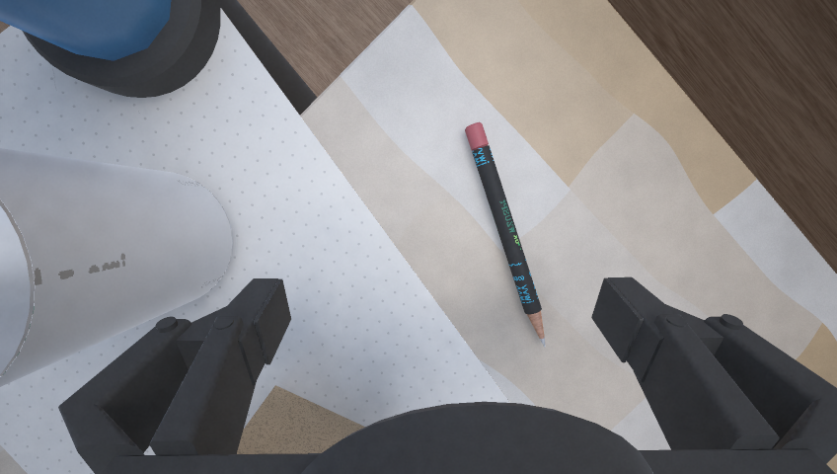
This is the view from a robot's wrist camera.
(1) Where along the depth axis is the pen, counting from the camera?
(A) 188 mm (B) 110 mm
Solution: (A)
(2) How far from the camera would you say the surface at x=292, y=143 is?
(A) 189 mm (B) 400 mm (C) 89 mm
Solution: (A)
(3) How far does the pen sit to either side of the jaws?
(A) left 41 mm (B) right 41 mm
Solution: (B)
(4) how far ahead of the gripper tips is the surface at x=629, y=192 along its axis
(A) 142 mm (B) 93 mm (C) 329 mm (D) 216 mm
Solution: (B)
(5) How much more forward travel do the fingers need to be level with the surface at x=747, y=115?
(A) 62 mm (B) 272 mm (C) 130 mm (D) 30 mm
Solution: (B)
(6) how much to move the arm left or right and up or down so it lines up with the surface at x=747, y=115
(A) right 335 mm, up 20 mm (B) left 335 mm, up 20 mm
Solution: (A)
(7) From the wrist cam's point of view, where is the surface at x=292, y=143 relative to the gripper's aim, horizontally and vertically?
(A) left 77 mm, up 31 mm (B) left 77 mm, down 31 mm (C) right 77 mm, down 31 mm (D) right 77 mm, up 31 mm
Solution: (A)
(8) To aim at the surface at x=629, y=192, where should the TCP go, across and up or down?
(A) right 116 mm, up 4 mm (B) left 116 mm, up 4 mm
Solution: (A)
